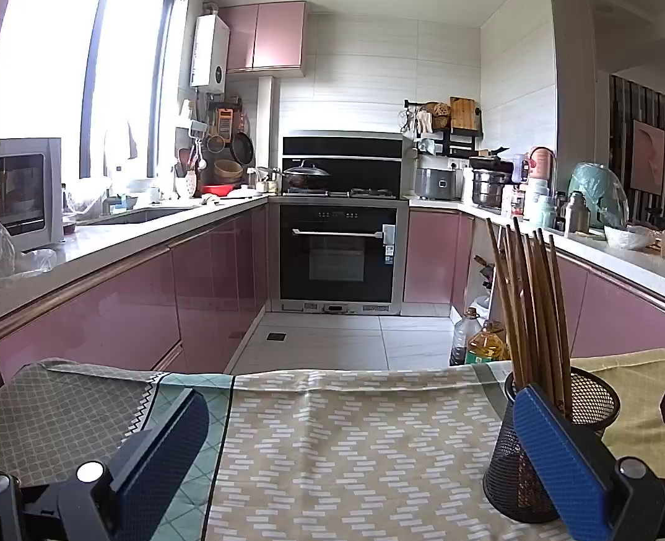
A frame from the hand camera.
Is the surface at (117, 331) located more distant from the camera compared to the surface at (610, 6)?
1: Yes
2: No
2
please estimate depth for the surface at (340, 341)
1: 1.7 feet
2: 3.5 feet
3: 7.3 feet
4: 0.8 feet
3
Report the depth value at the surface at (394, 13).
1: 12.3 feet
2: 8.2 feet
2
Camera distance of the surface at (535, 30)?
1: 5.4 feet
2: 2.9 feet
1
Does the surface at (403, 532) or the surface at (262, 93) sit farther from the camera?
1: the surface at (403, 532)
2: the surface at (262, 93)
2
